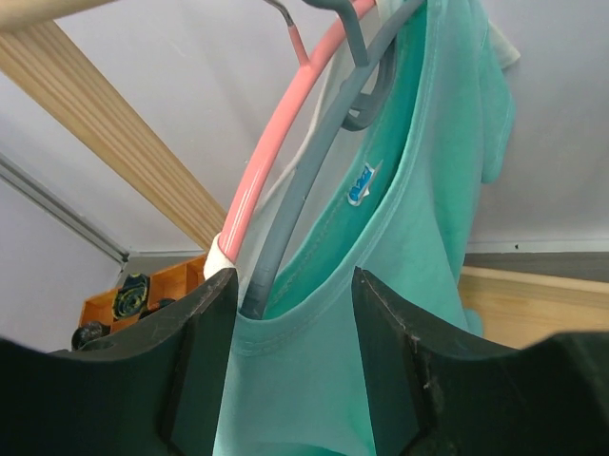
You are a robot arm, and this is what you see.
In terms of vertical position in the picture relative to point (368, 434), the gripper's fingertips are further up.
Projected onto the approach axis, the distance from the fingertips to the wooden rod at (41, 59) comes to 15.7 cm.
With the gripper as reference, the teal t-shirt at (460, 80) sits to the right.
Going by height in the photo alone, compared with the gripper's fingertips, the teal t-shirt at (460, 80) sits higher.
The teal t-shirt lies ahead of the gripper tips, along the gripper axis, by 17.5 cm.
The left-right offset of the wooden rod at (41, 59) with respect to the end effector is 16.5 cm left.
